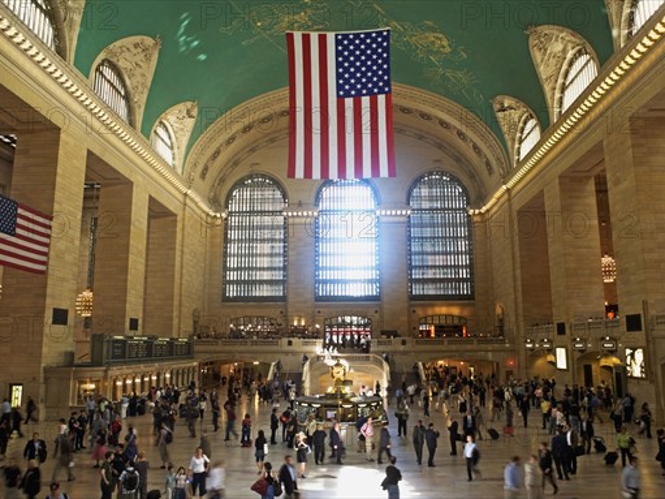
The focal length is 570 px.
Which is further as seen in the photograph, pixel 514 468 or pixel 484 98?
pixel 484 98

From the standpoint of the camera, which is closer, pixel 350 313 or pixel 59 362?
pixel 59 362

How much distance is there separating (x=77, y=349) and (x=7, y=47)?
71.3 ft

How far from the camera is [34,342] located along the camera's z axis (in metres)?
19.5

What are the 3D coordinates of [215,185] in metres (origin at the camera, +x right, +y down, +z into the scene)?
(-8.73, -4.75, 42.18)

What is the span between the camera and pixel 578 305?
1012 inches

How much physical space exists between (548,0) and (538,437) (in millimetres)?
16825

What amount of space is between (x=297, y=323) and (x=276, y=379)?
40.5 feet

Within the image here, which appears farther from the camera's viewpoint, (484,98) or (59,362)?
(484,98)

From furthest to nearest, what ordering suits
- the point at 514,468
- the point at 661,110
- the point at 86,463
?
1. the point at 661,110
2. the point at 86,463
3. the point at 514,468

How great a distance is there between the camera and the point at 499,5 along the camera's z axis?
24967 millimetres

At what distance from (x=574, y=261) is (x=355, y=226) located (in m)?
20.1

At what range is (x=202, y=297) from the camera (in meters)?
40.9

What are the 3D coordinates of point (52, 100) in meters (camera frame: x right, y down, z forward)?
(-10.09, -5.35, 20.37)

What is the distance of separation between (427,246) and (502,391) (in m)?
22.8

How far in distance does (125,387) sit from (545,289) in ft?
75.8

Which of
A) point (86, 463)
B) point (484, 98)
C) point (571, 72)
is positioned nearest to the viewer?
point (86, 463)

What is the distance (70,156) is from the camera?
71.4 feet

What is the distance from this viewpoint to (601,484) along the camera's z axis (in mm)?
11074

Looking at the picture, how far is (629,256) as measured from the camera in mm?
20211

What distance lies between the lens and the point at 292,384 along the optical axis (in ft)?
85.8

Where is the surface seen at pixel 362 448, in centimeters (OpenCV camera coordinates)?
(76, 506, 1442)

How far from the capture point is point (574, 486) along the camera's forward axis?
1091 centimetres
